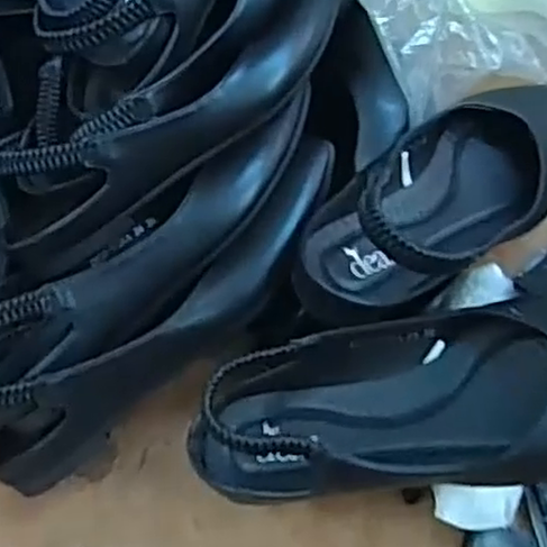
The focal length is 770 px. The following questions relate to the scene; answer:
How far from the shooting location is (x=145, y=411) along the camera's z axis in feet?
1.494

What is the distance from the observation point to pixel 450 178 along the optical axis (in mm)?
444

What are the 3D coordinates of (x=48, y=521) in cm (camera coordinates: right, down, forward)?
(-11.8, 12.7, 44.9)

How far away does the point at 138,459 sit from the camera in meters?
0.451

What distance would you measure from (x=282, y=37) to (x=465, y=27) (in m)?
0.115

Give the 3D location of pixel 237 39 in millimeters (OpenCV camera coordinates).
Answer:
(-20, -129, 406)

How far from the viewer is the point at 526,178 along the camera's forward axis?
0.445 m

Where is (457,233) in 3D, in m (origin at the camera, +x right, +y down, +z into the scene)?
(0.103, -0.024, 0.420)

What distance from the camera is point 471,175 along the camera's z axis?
449mm

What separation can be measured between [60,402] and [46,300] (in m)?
0.054

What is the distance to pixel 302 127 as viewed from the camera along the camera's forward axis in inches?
16.97

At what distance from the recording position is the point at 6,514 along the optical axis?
452 millimetres

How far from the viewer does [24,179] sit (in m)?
0.413

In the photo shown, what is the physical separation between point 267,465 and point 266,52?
215 mm

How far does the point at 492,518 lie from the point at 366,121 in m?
0.220

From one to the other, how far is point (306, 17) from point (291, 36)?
0.053 ft

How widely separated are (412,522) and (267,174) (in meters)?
0.198

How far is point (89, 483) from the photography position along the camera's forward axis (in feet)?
1.483
